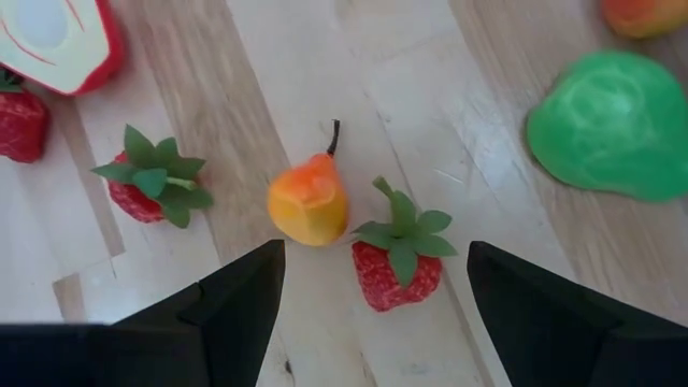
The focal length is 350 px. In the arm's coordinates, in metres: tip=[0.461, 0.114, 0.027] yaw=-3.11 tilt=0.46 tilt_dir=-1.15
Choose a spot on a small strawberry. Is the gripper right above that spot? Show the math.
Small strawberry: at (400, 248)
Going straight down, the gripper lands at: (380, 252)
Error right in the picture ≈ 0.006 m
Error up in the picture ≈ 0.001 m
Picture right, in the arm's axes = (cos(yaw), sin(yaw)) = (cos(-3.11), sin(-3.11)) = (-1.000, -0.032)
Picture up, in the arm's axes = (-sin(yaw), cos(yaw)) = (0.032, -1.000)
Move = error right · picture right + error up · picture up = 0.006 · (-1.000, -0.032) + 0.001 · (0.032, -1.000) = (-0.006, -0.001) m
Goal = tip + move = (0.461, 0.114) + (-0.006, -0.001) = (0.455, 0.113) m
Distance to move = √((-0.006)² + (-0.001)²) = 0.006 m
Lined up (within 0.02 m)? 0.006 < 0.02, so yes
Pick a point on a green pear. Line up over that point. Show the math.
Green pear: at (607, 124)
Going straight down, the gripper lands at: (380, 252)
Error right in the picture ≈ 0.073 m
Error up in the picture ≈ 0.041 m
Picture right, in the arm's axes = (cos(yaw), sin(yaw)) = (cos(-3.11), sin(-3.11)) = (-1.000, -0.032)
Picture up, in the arm's axes = (-sin(yaw), cos(yaw)) = (0.032, -1.000)
Move = error right · picture right + error up · picture up = 0.073 · (-1.000, -0.032) + 0.041 · (0.032, -1.000) = (-0.072, -0.043) m
Goal = tip + move = (0.461, 0.114) + (-0.072, -0.043) = (0.389, 0.071) m
Distance to move = √((-0.072)² + (-0.043)²) = 0.084 m
Already lined up (within 0.02 m)? 0.084 ≥ 0.02, so no
